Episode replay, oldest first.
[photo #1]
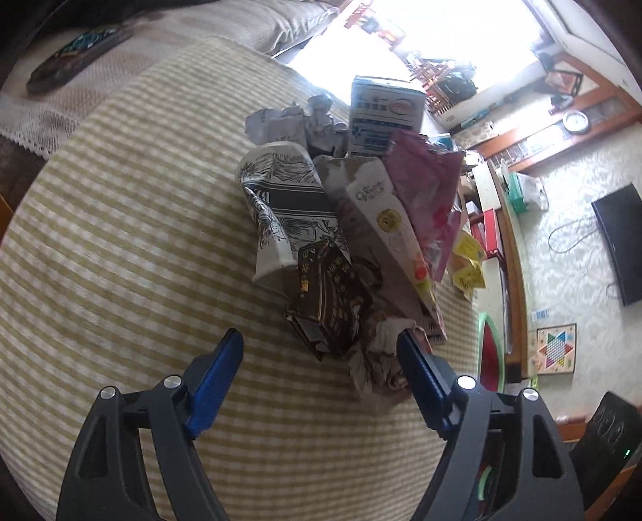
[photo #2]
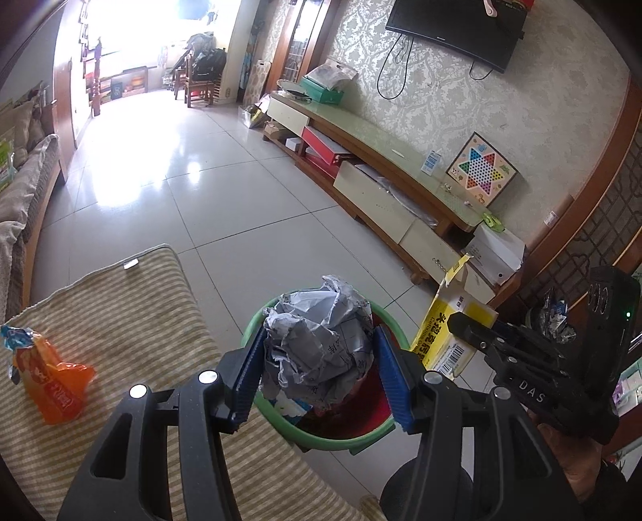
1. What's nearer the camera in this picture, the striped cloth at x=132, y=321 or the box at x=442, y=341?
The box
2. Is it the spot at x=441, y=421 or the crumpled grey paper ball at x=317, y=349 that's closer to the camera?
The spot at x=441, y=421
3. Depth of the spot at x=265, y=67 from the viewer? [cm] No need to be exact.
Approx. 182 centimeters
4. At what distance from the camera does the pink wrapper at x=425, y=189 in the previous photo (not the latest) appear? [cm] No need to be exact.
Approx. 14 centimeters
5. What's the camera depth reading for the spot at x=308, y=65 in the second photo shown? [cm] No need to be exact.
Approx. 142 centimeters
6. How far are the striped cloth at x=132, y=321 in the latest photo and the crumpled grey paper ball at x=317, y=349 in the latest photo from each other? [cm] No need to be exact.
Approx. 28 centimeters
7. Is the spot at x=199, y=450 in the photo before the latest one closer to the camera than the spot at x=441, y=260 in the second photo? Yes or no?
Yes
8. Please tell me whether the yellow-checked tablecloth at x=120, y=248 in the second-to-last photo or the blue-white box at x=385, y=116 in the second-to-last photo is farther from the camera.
The blue-white box
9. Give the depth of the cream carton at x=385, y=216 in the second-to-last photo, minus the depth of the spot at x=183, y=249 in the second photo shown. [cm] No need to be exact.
-73 centimeters
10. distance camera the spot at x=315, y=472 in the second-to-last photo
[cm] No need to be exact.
Approx. 13 centimeters
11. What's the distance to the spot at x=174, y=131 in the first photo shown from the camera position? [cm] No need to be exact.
Approx. 14 centimeters
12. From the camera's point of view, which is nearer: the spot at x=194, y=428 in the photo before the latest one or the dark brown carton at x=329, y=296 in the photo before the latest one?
The spot at x=194, y=428 in the photo before the latest one
